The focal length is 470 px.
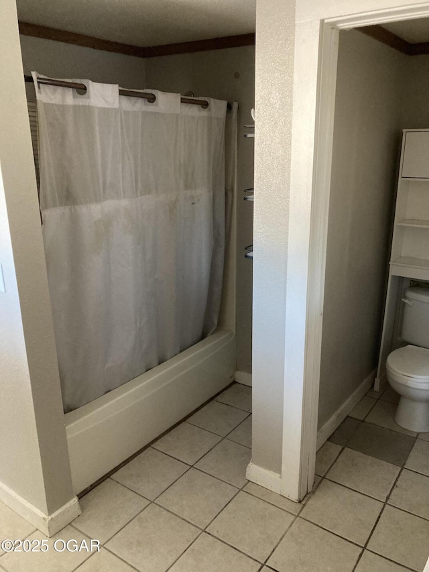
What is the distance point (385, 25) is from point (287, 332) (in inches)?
64.8

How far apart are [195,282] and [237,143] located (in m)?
0.91

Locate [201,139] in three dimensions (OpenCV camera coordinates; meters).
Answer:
(-0.08, -0.84, 2.71)

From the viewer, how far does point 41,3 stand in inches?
80.9

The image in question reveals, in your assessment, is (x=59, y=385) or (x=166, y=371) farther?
(x=166, y=371)

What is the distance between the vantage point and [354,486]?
230 cm

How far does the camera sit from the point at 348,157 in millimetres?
2324

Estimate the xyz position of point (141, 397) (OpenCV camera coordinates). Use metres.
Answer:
(-0.39, 0.60, 2.52)

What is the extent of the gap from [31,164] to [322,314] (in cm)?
136

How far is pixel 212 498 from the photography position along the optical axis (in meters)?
2.23

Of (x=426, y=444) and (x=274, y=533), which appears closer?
(x=274, y=533)

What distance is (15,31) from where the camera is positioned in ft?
5.24

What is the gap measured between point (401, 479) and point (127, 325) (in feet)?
5.19

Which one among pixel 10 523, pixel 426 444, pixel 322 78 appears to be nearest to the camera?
pixel 322 78

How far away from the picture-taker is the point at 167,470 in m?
2.42

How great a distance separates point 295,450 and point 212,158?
66.9 inches

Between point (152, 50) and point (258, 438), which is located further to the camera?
point (152, 50)

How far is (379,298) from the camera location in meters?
3.13

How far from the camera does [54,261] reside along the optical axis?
2.08m

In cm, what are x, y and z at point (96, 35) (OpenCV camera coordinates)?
(-66, -141, 266)

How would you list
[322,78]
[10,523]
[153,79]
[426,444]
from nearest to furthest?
[322,78], [10,523], [426,444], [153,79]

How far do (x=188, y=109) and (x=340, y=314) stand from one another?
4.60 ft

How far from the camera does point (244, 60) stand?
9.04ft
